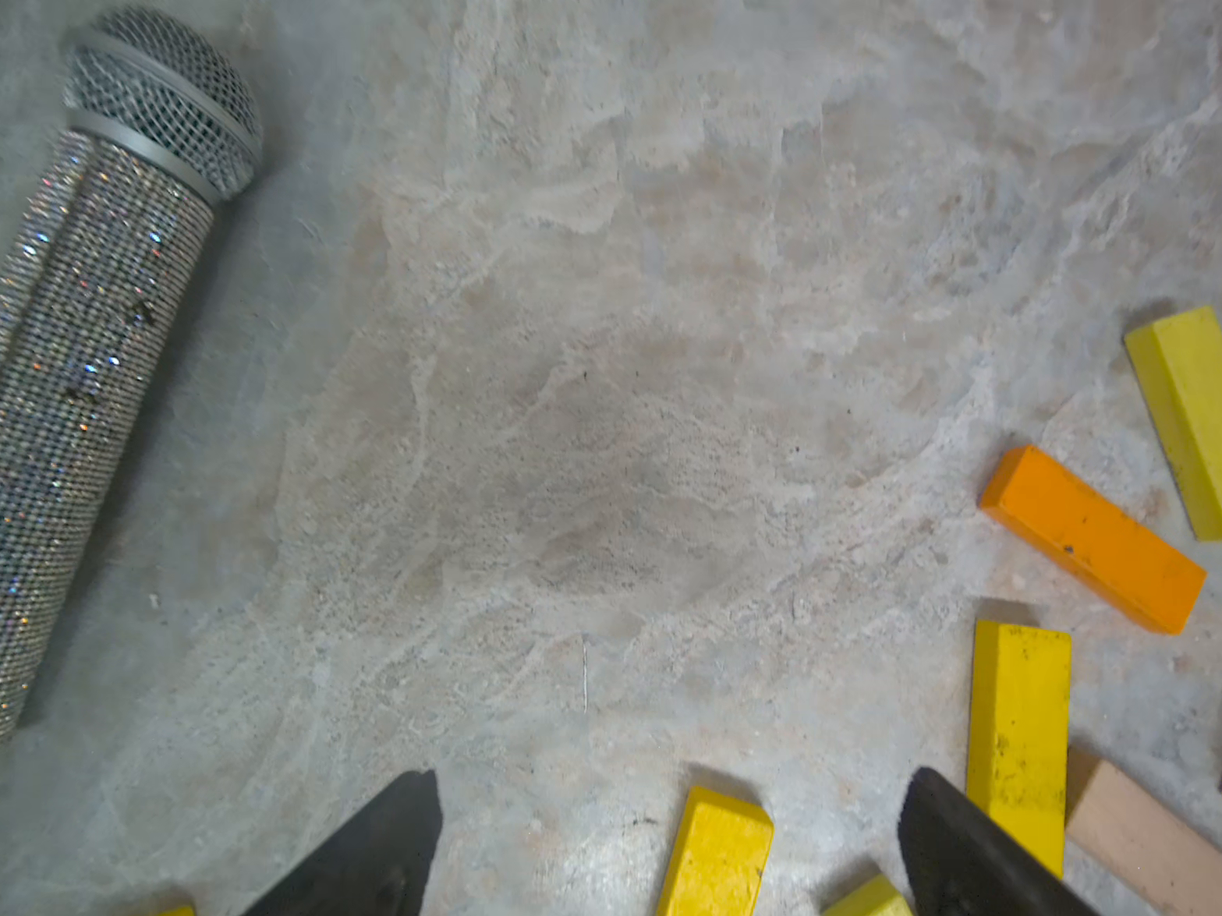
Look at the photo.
**Judging by the image, how wide do you think the orange block at (1040, 501) is? Use cm. Tell me briefly.**
To fit around the orange block at (1040, 501), the fingers should spread 3.0 centimeters.

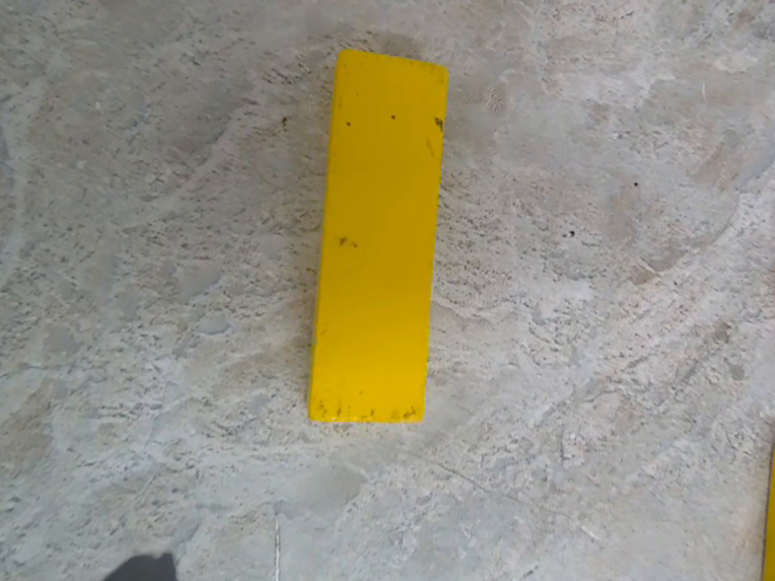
**Judging by the image, how wide do you think the yellow block at (391, 94) is? Use cm. Tell me briefly.**
To fit around the yellow block at (391, 94), the fingers should spread 2.8 centimeters.

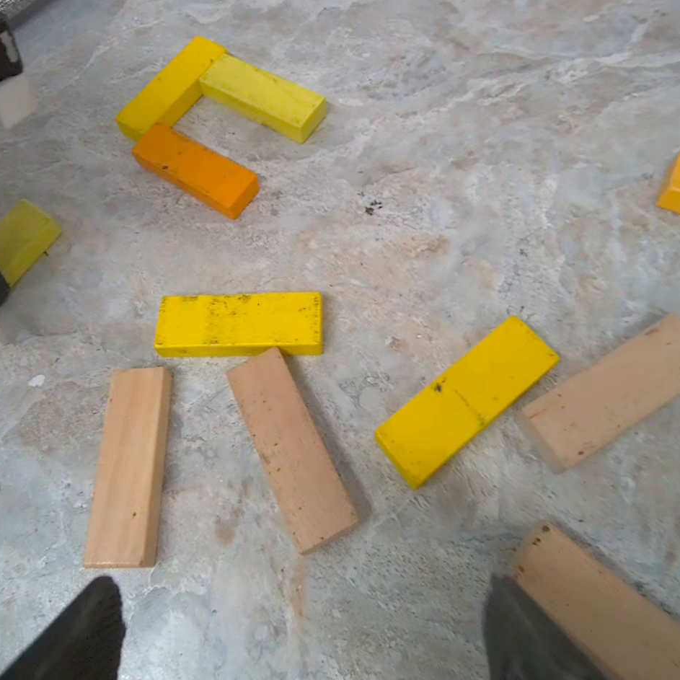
**Judging by the image, how wide do you think the propped yellow block at (245, 324) is? Use cm. Tell me briefly.**
To fit around the propped yellow block at (245, 324), the fingers should spread 3.1 centimeters.

